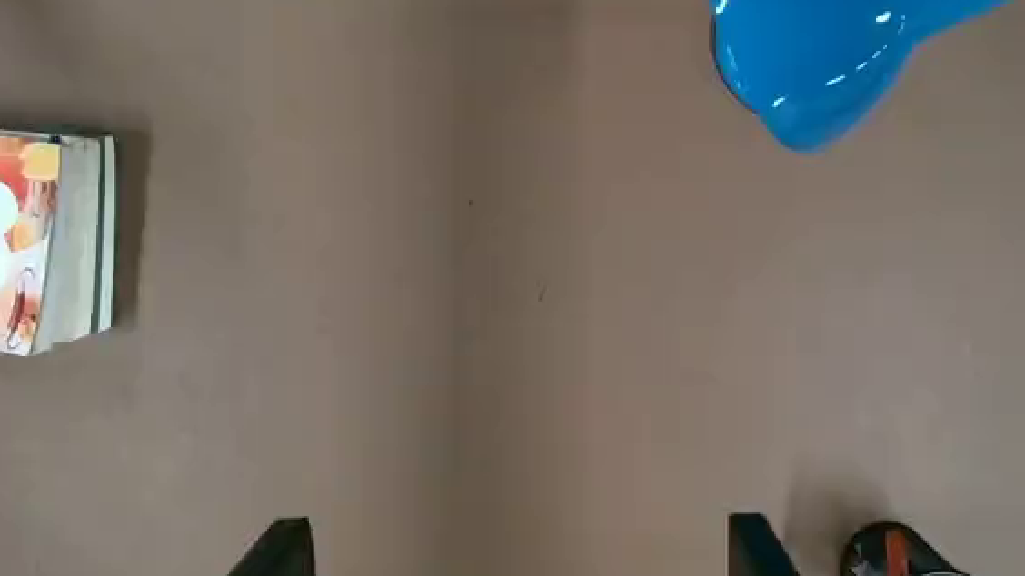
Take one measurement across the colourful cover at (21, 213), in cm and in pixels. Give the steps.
True size: about 17.7 cm
Endpoints: (21, 135), (21, 355)
Size in pixels = 355 - 135 = 220 px
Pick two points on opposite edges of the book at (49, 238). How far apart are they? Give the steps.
True size: about 17.3 cm
Endpoints: (49, 135), (49, 349)
Size in pixels = 349 - 135 = 214 px
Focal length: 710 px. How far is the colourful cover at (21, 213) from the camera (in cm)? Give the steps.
Distance = focal length * true size / size in pixels = 710 * 17.7 / 220 = 57.1 cm
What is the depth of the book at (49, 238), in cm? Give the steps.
Distance = focal length * true size / size in pixels = 710 * 17.3 / 214 = 57.4 cm
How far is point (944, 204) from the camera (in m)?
0.588
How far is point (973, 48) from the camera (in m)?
0.579
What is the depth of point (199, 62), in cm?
59.8
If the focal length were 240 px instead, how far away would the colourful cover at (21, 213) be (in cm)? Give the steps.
Distance = focal length * true size / size in pixels = 240 * 17.7 / 220 = 19.3 cm
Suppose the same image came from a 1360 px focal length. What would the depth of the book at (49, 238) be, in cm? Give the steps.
Distance = focal length * true size / size in pixels = 1360 * 17.3 / 214 = 109.9 cm
